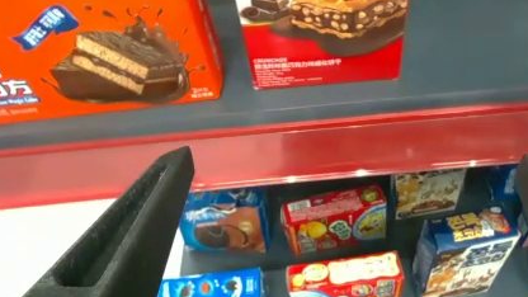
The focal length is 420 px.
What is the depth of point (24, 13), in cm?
21.7
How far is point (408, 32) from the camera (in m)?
0.30
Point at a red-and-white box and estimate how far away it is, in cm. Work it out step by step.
Pixel: (323, 4)
Edge pixels: (241, 22), (404, 22)
Size in pixels = 404 - 241 = 163 px
True size ≈ 9.3 cm
Depth = focal length · true size / size in pixels = 420 · 9.3 / 163 = 24.0 cm
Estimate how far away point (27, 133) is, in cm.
26.4
